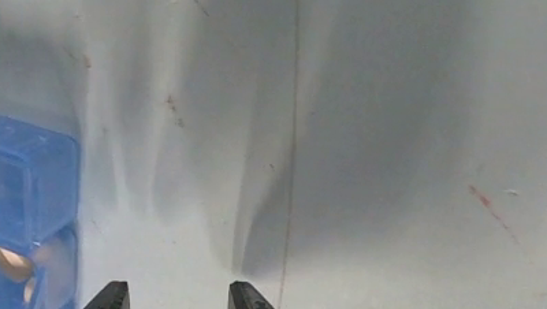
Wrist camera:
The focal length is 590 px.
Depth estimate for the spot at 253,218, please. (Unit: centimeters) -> 14.5 centimeters
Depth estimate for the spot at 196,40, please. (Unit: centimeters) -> 13.6 centimeters
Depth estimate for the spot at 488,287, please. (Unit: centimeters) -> 13.3 centimeters
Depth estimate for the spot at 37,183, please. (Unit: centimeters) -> 13.8 centimeters
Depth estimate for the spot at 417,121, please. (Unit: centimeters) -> 12.7 centimeters
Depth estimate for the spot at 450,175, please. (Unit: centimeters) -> 12.8 centimeters
